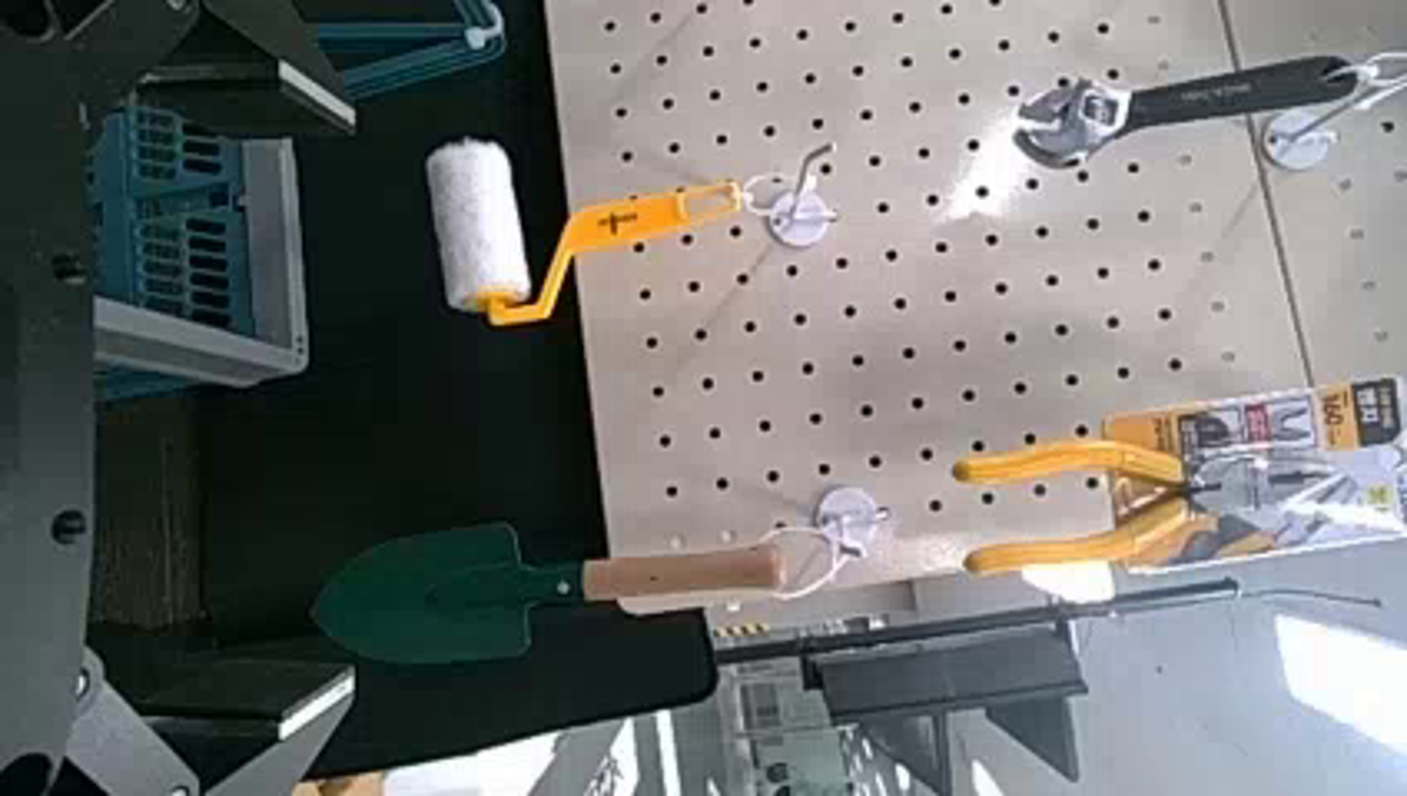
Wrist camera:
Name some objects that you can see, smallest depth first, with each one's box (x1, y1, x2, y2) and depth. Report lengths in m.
1. yellow handled pliers: [952, 441, 1198, 574]; 0.309 m
2. green garden trowel: [312, 524, 783, 663]; 0.326 m
3. blue plastic basket: [90, 106, 256, 335]; 0.336 m
4. paint roller: [428, 139, 743, 325]; 0.359 m
5. white hook: [763, 488, 893, 600]; 0.397 m
6. white hook: [1264, 53, 1407, 169]; 0.400 m
7. white pegboard: [548, 0, 1304, 587]; 0.408 m

